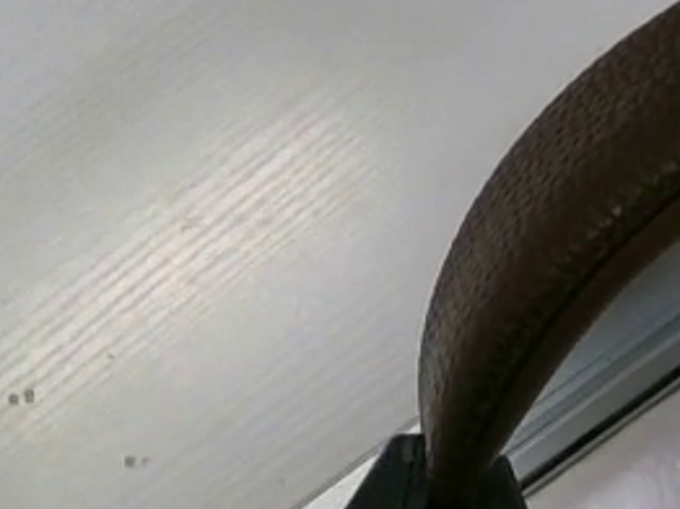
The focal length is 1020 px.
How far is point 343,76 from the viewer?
0.331 meters

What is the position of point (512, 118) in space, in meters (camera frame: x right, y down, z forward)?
(0.055, -0.043, 0.326)

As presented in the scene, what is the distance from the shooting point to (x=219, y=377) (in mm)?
341

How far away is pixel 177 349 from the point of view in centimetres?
34.2

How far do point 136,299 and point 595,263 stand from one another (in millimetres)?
258

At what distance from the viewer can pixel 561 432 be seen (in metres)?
0.333

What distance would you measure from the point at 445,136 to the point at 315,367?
8.6cm

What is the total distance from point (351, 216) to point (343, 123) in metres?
0.029

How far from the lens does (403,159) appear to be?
0.330 meters

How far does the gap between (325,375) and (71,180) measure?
101 mm

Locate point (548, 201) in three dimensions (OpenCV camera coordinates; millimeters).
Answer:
(22, -6, 106)

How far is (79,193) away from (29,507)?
10.5cm

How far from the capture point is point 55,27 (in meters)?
0.339

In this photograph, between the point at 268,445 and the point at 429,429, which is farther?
the point at 268,445

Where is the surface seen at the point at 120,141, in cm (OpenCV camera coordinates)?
(-6.8, -3.5, 33.9)

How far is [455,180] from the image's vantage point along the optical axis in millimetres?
329

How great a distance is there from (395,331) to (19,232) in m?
0.124

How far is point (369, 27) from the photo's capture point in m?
0.329

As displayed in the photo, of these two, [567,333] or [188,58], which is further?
[188,58]

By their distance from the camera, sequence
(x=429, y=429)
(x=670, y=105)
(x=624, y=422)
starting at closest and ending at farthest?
(x=670, y=105) < (x=429, y=429) < (x=624, y=422)

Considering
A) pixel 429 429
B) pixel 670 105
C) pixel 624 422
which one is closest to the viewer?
pixel 670 105

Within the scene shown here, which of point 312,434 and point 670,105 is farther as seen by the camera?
point 312,434

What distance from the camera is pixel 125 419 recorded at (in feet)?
1.131
